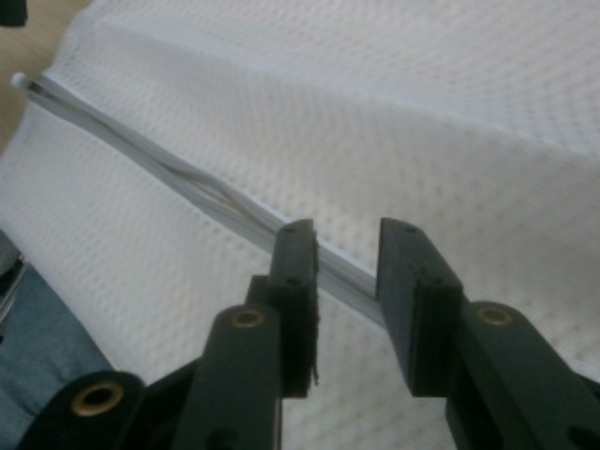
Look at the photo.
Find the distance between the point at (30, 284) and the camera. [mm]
289mm
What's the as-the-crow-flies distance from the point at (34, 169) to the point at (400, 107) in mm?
233mm
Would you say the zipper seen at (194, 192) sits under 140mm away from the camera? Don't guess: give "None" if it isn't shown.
Nope
